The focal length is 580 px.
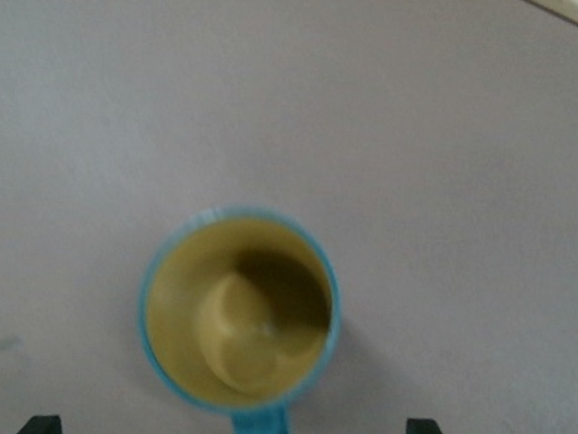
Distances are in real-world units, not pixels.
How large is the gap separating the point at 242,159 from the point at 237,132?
0.060 ft

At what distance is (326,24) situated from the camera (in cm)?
38.0

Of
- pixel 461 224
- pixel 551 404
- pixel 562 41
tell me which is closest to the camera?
pixel 551 404

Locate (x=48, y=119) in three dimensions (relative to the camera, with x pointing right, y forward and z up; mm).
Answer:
(-156, 373, 63)

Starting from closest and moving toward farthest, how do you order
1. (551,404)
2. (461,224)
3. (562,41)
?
1. (551,404)
2. (461,224)
3. (562,41)

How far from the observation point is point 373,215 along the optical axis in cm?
34.1

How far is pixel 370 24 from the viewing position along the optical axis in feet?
1.240

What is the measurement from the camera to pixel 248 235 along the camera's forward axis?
10.59 inches

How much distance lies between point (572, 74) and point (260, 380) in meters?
0.261

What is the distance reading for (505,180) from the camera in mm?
342

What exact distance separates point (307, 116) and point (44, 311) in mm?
197

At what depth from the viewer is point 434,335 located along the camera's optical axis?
319 mm

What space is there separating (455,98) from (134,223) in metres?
0.209

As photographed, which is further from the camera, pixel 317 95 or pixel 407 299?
pixel 317 95

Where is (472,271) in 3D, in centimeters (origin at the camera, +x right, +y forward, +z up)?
(10.2, 32.8, -3.0)

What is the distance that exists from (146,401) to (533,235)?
23.6 cm

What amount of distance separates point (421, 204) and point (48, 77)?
0.255 meters

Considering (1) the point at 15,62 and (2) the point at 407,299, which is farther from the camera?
(1) the point at 15,62

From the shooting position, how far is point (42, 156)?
0.366m

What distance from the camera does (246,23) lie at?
15.14 inches

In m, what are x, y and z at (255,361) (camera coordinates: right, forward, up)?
(-0.018, 0.315, -0.079)

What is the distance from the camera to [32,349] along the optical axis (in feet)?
1.083

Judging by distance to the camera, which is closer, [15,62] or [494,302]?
[494,302]
